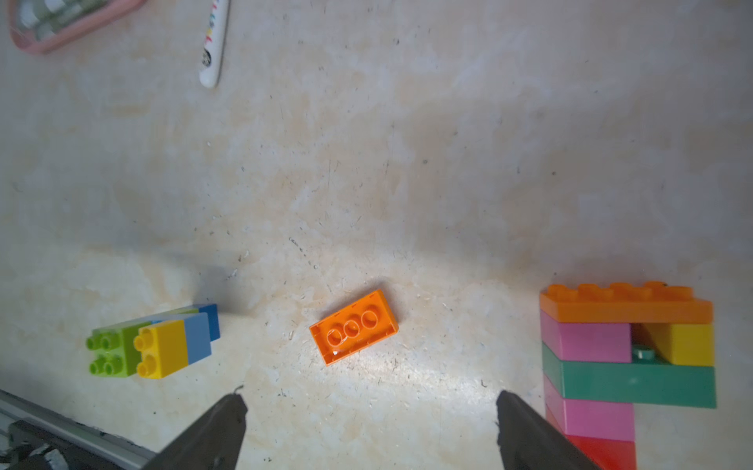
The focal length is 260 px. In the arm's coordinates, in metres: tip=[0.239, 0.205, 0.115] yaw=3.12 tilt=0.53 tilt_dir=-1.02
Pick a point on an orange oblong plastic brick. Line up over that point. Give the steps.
Orange oblong plastic brick: at (364, 322)
Where the gripper would land: (415, 319)
Gap right in the image ≈ -0.035 m
Gap up in the image ≈ -0.002 m
Image right, in the arm's axes = (cos(yaw), sin(yaw)) = (cos(3.12), sin(3.12)) = (-1.000, 0.022)
Image up, in the arm's axes = (-sin(yaw), cos(yaw)) = (-0.022, -1.000)
Move = gap right × image right + gap up × image up = -0.035 × (-1.000, 0.022) + (-0.002) × (-0.022, -1.000) = (0.035, 0.001) m
New position = tip + move = (0.239, 0.205) + (0.035, 0.001) = (0.274, 0.206) m
Distance to move = √(0.035² + 0.001²) = 0.035 m
Lined up already (within 0.02 m)? 0.035 ≥ 0.02, so no
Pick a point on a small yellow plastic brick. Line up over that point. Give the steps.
Small yellow plastic brick: at (160, 340)
Where the gripper would land: (415, 319)
Gap right in the image ≈ -0.157 m
Gap up in the image ≈ -0.007 m
Image right, in the arm's axes = (cos(yaw), sin(yaw)) = (cos(3.12), sin(3.12)) = (-1.000, 0.022)
Image up, in the arm's axes = (-sin(yaw), cos(yaw)) = (-0.022, -1.000)
Move = gap right × image right + gap up × image up = -0.157 × (-1.000, 0.022) + (-0.007) × (-0.022, -1.000) = (0.157, 0.004) m
New position = tip + move = (0.239, 0.205) + (0.157, 0.004) = (0.396, 0.209) m
Distance to move = √(0.157² + 0.004²) = 0.157 m
Lined up already (within 0.02 m)? 0.157 ≥ 0.02, so no
